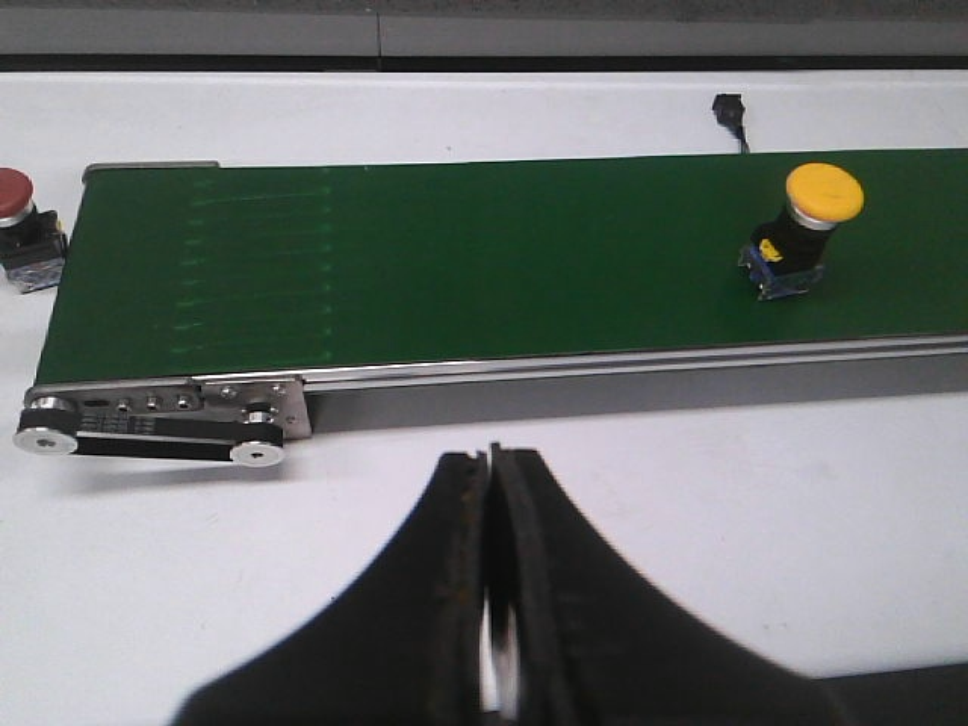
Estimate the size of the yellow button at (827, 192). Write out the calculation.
True span ≈ 3.7 cm
Opposite edges: (787, 192), (862, 192)
Apparent span = 862 - 787 = 75 px
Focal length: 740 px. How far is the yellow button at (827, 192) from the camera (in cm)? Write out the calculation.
Depth = focal length * true span / apparent span = 740 * 3.7 / 75 = 36.5 cm
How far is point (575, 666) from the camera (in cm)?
6.4
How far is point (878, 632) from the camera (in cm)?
39.3
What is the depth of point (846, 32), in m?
0.650
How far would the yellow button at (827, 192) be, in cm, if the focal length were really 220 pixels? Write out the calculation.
Depth = focal length * true span / apparent span = 220 * 3.7 / 75 = 10.9 cm
